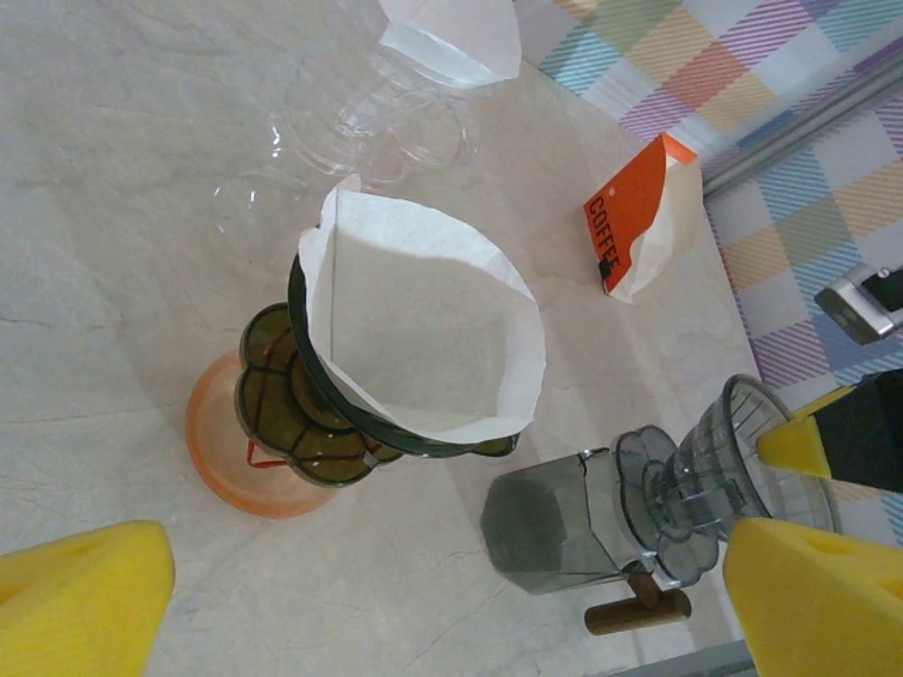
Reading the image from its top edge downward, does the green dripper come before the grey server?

Yes.

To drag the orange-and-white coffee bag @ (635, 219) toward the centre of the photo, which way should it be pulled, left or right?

Left.

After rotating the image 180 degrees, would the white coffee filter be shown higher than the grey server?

No.

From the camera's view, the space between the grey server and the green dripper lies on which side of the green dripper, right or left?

Right.

